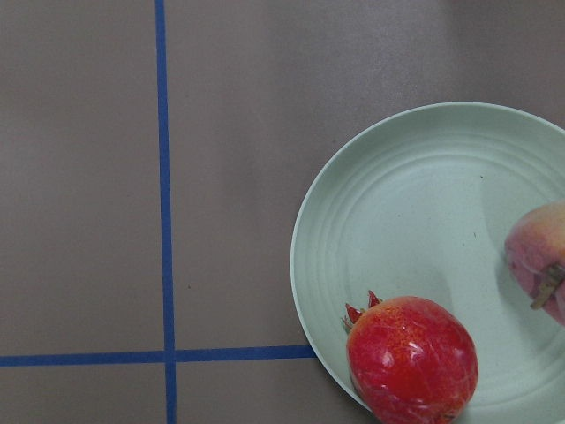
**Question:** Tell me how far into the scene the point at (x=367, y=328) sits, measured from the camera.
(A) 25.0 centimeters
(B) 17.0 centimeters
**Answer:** A

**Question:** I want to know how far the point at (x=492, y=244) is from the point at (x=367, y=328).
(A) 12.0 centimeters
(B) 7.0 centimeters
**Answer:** A

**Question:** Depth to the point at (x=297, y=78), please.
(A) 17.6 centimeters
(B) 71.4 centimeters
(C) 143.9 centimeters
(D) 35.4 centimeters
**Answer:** D

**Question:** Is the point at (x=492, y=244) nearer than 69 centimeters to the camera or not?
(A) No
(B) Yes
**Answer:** B

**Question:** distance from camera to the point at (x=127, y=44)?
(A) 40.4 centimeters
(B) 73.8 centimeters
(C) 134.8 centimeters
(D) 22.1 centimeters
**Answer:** A

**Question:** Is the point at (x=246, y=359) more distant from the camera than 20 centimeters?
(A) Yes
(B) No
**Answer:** A

